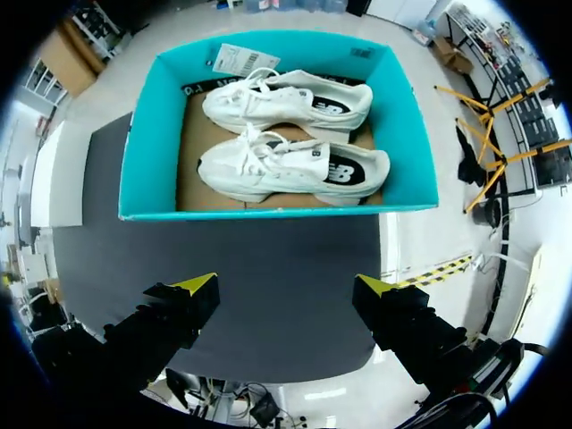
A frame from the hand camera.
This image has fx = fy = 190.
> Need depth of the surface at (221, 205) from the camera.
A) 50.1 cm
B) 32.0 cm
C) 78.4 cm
B
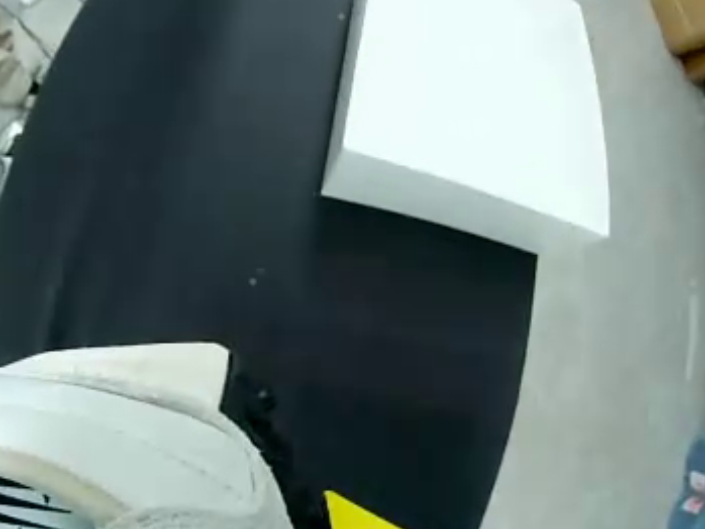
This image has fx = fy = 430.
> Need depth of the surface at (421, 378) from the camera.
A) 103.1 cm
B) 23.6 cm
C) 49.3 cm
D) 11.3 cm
C
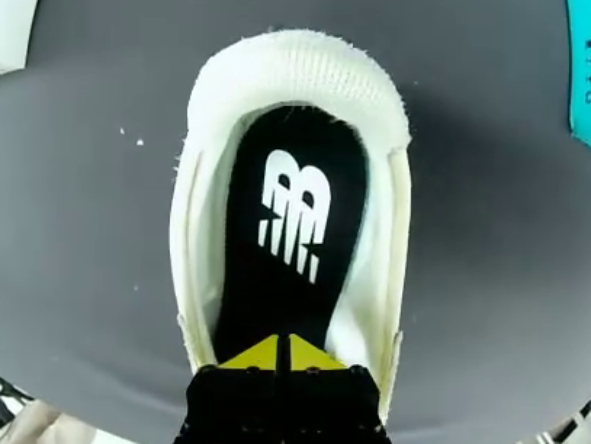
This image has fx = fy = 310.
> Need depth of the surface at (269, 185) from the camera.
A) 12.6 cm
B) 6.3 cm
A
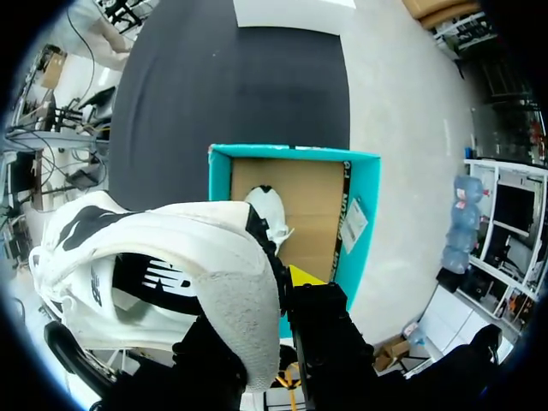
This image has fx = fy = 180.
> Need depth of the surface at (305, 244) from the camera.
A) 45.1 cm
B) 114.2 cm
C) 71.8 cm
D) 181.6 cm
A
